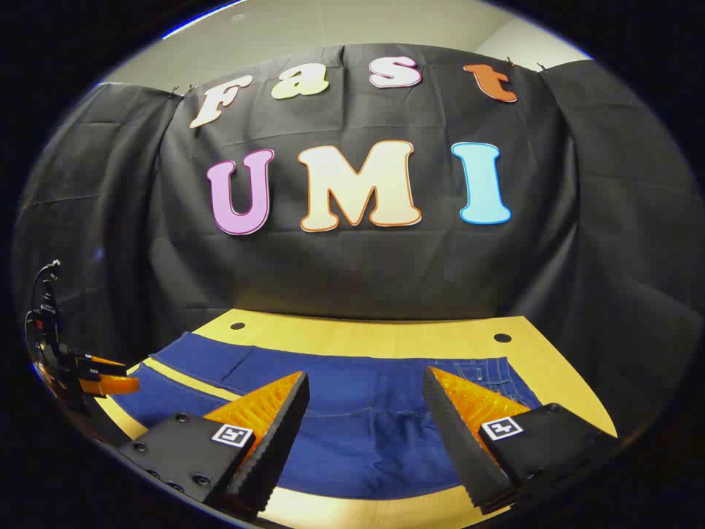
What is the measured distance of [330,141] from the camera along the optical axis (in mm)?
666

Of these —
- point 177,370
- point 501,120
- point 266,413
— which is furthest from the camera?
point 501,120

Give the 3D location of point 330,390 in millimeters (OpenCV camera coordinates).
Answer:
(-47, 282, 405)

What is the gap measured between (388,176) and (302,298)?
529mm

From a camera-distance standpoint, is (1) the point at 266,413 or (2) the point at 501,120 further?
(2) the point at 501,120

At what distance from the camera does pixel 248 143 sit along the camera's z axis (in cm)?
69.5

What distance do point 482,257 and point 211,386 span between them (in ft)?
2.74

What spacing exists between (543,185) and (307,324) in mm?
970

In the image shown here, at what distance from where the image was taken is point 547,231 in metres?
0.60

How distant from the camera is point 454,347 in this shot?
0.54 metres

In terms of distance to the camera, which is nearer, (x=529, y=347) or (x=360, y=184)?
(x=529, y=347)

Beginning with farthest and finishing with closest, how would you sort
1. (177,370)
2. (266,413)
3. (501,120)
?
(501,120)
(177,370)
(266,413)

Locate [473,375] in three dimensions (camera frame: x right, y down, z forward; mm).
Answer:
(256, 268, 402)

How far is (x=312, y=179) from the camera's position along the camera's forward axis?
2.286ft

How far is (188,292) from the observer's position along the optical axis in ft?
2.76

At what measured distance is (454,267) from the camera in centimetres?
67.5

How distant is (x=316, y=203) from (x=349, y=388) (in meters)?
0.58

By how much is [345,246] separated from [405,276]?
8.35 inches

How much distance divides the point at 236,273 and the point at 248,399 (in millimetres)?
793

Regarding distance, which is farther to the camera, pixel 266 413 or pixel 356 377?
pixel 356 377

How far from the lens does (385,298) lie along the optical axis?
0.73 metres

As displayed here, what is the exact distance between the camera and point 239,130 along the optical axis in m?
0.69

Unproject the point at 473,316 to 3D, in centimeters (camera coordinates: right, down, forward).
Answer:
(40.3, 19.5, 69.7)
